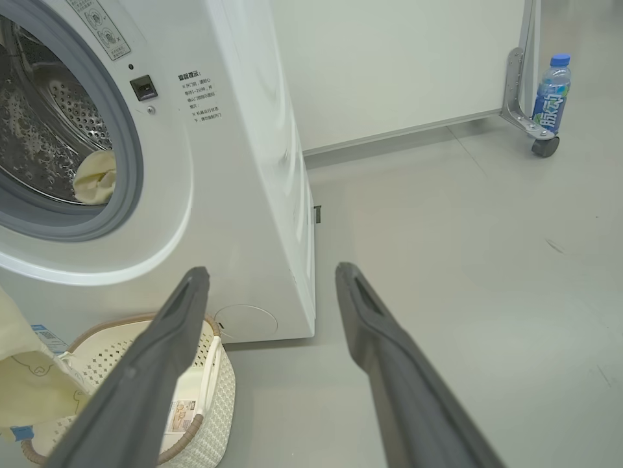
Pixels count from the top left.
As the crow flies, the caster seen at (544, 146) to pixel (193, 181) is 92.3 cm.
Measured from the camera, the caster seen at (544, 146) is 90.3 cm away.
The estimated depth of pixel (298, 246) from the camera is 55.9 cm.
